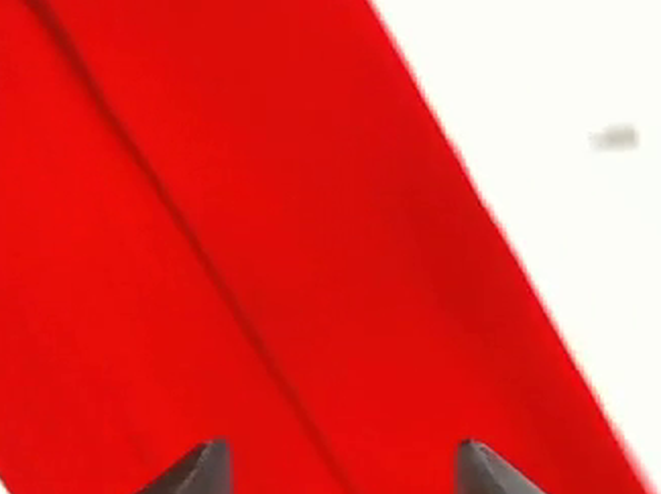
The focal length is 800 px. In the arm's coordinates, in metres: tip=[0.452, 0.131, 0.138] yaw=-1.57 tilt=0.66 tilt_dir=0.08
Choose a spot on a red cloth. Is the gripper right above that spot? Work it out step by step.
Red cloth: pixel (149, 200)
Where the gripper would land: (367, 337)
Error right in the picture ≈ -0.073 m
Error up in the picture ≈ 0.046 m
Picture right, in the arm's axes = (cos(yaw), sin(yaw)) = (cos(-1.57), sin(-1.57)) = (0.001, -1.000)
Picture up, in the arm's axes = (-sin(yaw), cos(yaw)) = (1.000, 0.001)
Move = error right × picture right + error up × picture up = -0.073 × (0.001, -1.000) + 0.046 × (1.000, 0.001) = (0.046, 0.073) m
New position = tip + move = (0.452, 0.131) + (0.046, 0.073) = (0.498, 0.204) m
Distance to move = √(0.046² + 0.073²) = 0.086 m
Lined up (within 0.02 m)? 0.086 ≥ 0.02, so no
